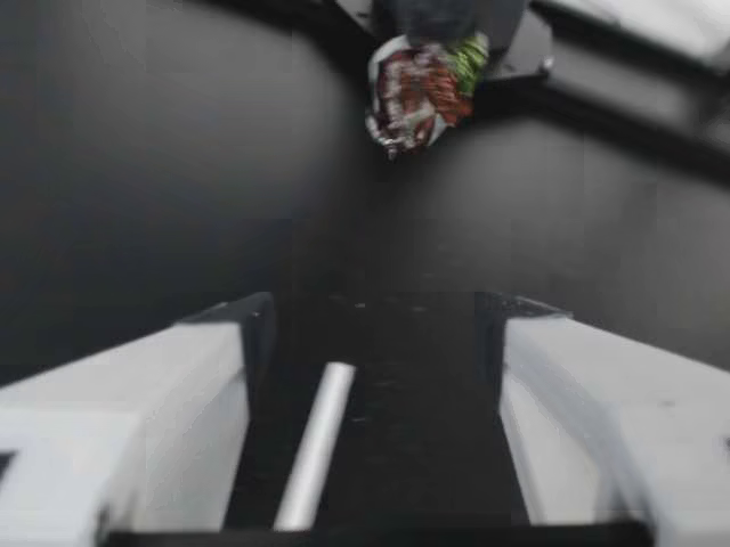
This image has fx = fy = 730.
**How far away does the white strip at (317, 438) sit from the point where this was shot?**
Approx. 13.0 in

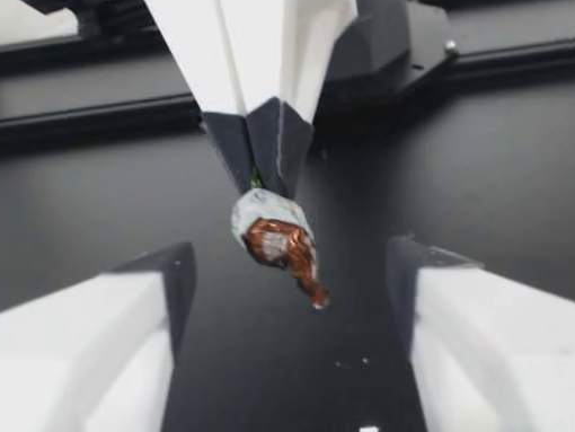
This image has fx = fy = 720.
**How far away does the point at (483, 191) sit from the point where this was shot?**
Approx. 19.3 in

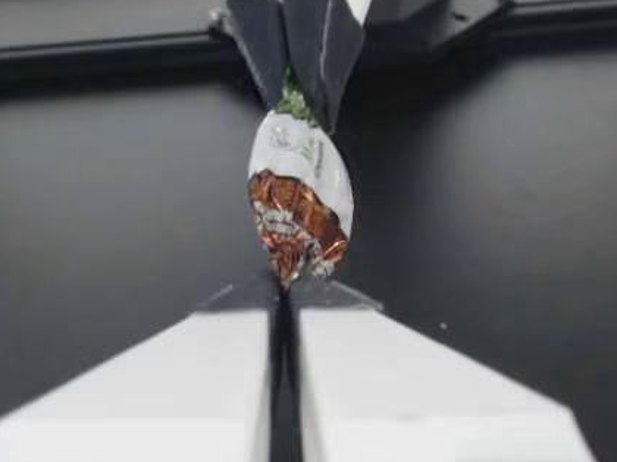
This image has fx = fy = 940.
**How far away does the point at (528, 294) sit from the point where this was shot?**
Approx. 17.0 in

